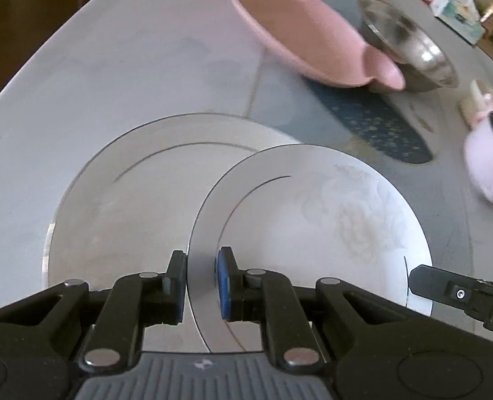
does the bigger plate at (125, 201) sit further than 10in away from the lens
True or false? False.
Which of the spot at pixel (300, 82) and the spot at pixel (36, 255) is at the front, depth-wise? The spot at pixel (36, 255).
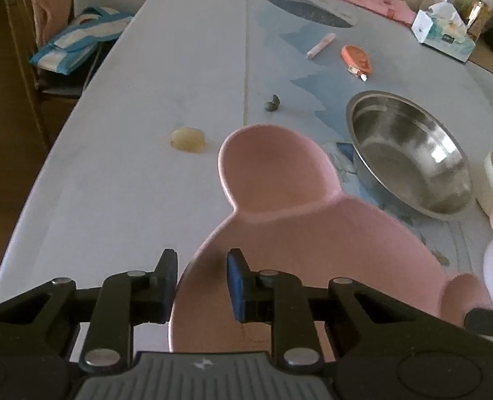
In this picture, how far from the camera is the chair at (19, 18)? Around 23.4in.
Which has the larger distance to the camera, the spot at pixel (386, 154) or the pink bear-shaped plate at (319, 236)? The spot at pixel (386, 154).
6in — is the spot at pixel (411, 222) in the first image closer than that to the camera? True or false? False.
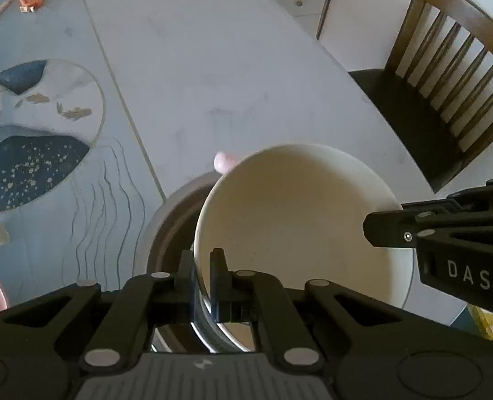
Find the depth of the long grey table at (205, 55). Around 17.0in.
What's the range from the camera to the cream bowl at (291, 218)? Around 7.6in.
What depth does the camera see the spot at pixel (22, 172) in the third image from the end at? Around 7.5in.
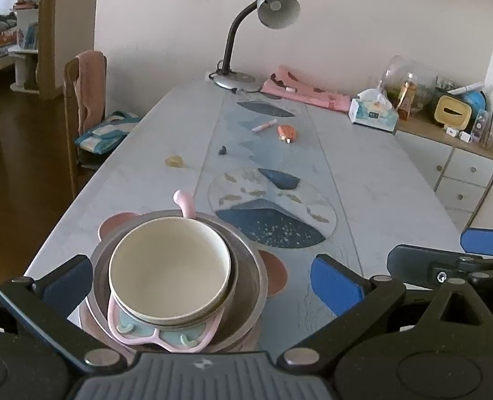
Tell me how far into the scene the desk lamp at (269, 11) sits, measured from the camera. Around 38.6in.
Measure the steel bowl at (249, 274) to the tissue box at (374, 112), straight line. Around 36.8in.
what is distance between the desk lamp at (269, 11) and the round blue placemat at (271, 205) Around 28.0in.
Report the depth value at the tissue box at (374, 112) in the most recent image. Around 43.2in.
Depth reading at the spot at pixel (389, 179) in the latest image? Around 32.7in.
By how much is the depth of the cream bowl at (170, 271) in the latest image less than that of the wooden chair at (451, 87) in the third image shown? 22.0in.
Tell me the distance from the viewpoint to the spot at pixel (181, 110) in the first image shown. Around 10.3in.
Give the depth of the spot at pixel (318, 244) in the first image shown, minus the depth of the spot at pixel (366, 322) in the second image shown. 4.6in.
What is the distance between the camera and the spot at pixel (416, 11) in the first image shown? Around 27.7in.
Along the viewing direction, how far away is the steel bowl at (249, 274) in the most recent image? Around 14.5in.
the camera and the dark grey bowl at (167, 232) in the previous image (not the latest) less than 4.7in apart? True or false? False.
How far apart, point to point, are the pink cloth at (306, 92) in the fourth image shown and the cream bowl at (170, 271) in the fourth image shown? Around 46.0in.
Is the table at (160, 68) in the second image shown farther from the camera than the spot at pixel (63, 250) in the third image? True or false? True.
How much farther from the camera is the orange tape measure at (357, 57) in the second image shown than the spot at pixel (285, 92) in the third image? 4.3in.
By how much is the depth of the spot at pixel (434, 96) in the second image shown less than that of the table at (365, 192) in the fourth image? 7.4in.
